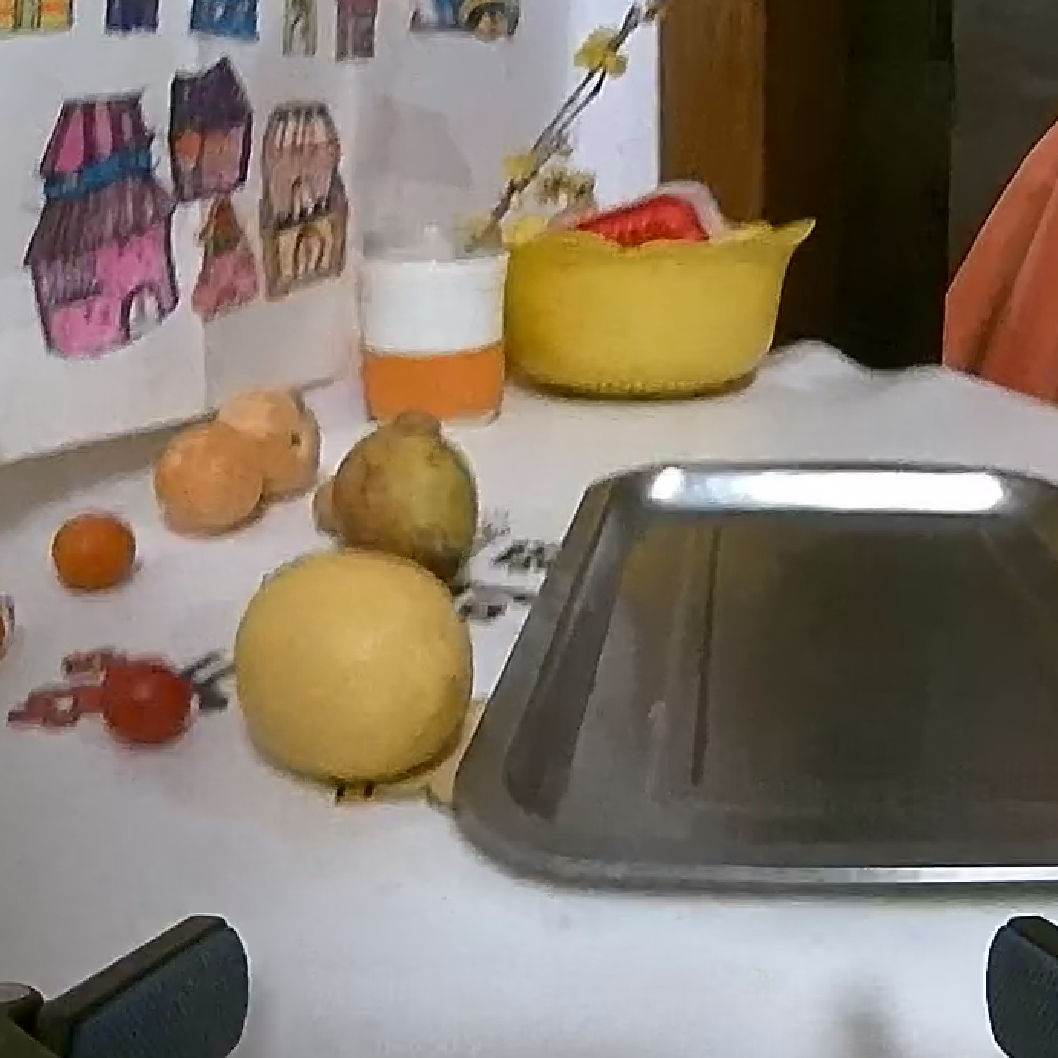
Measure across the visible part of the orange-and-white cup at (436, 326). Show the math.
Real span ~ 7.8 cm
Edge pixels: (360, 326), (502, 326)
Apparent span = 502 - 360 = 142 px
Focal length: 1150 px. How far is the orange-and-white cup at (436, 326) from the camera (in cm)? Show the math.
Distance from the camera = focal length * real span / apparent span = 1150 * 7.8 / 142 = 63.2 cm
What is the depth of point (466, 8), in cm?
64.2
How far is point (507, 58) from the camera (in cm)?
69.7
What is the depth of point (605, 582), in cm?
40.0
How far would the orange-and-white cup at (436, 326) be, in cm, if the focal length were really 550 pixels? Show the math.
Distance from the camera = focal length * real span / apparent span = 550 * 7.8 / 142 = 30.2 cm
